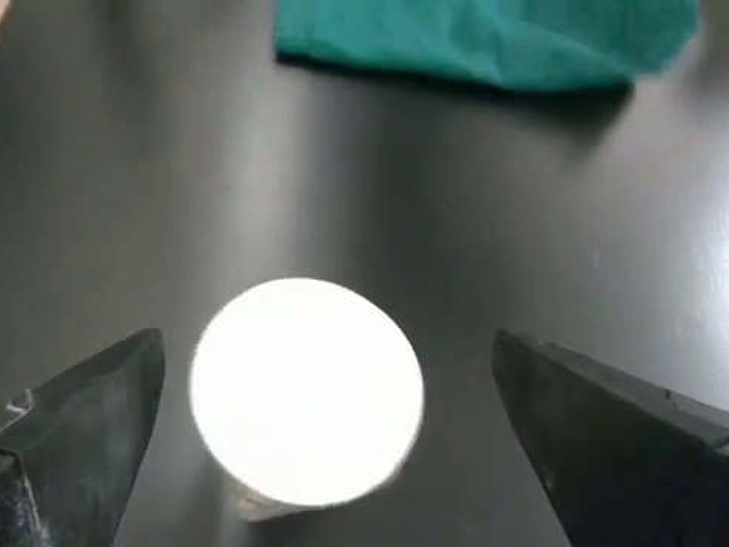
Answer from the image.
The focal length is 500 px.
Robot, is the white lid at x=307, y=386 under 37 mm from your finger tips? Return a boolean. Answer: true
